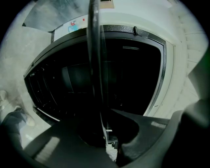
Q1. How far away does point column 150, row 101 sit from the point where this was shot? Measure in centimetres.
A1. about 12.2 cm

